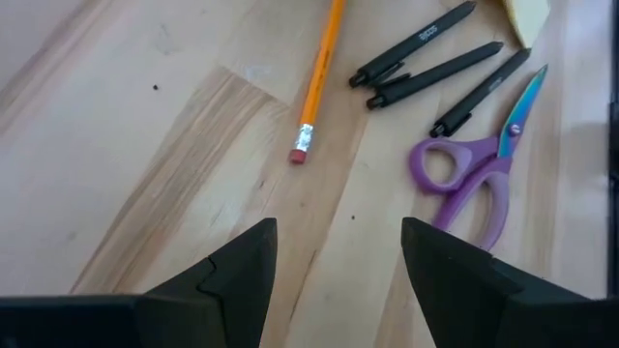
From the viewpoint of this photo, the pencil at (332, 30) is 18.0 centimetres away.
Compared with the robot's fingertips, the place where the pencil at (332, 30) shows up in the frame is higher.
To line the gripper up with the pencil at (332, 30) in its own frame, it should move 0.1 centimetres right and 7.4 centimetres up.
